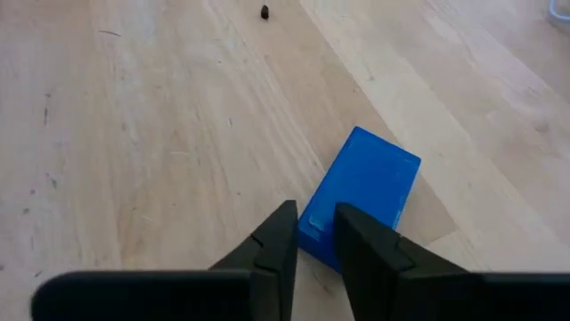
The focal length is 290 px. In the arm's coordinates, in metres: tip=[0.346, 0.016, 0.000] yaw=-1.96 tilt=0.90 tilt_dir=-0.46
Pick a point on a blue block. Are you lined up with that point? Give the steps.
Blue block: at (370, 175)
Spot straight below the gripper: (314, 210)
Offset right in the image: about 0.021 m
Offset up in the image: about 0.012 m
Image right, in the arm's axes = (cos(yaw), sin(yaw)) = (cos(-1.96), sin(-1.96)) = (-0.379, -0.925)
Image up, in the arm's axes = (-sin(yaw), cos(yaw)) = (0.925, -0.379)
Move = offset right * image right + offset up * image up = 0.021 * (-0.379, -0.925) + 0.012 * (0.925, -0.379) = (0.003, -0.024) m
Goal = tip + move = (0.346, 0.016) + (0.003, -0.024) = (0.349, -0.008) m
Length of the move = sqrt(0.003^2 + (-0.024)^2) = 0.024 m
Lined up (within 0.02 m)? 0.024 >= 0.02, so no
